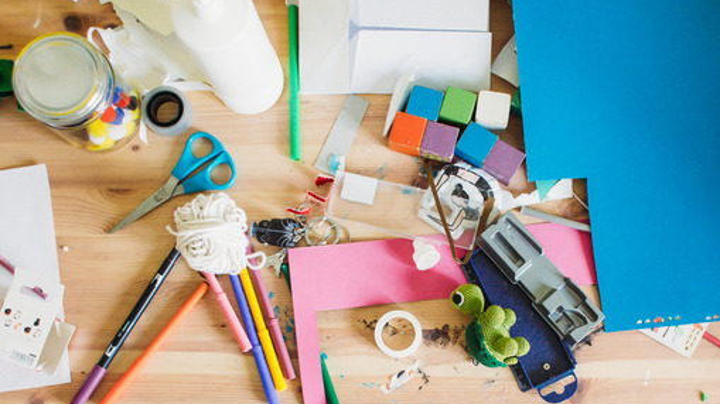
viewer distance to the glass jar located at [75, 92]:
58.4 centimetres
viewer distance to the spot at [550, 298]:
61.2 centimetres
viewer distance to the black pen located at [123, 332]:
61.5 centimetres
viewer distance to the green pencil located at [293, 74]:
64.7 centimetres
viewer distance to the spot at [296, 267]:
62.6 centimetres
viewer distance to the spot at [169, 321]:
62.7 centimetres
